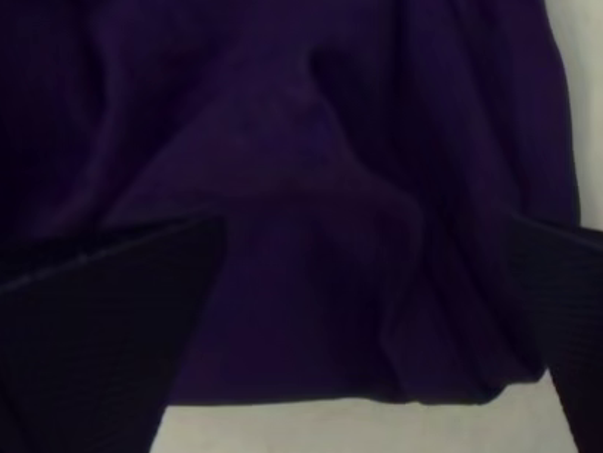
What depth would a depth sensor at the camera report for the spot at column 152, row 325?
8.2 cm
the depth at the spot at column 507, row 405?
19.9 cm
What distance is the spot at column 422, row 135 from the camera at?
15.7 cm
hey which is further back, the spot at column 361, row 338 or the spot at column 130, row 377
the spot at column 361, row 338
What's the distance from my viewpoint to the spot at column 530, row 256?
9.3 cm
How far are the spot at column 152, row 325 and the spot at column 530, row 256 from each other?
7.1 cm
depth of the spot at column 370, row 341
17.1 cm
